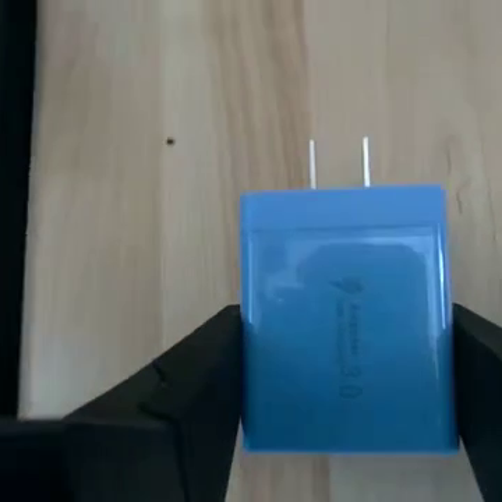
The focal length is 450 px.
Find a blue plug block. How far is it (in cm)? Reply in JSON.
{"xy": [346, 328], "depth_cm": 9.2}
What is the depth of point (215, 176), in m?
0.13
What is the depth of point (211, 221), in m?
0.13
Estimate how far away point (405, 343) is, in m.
0.09
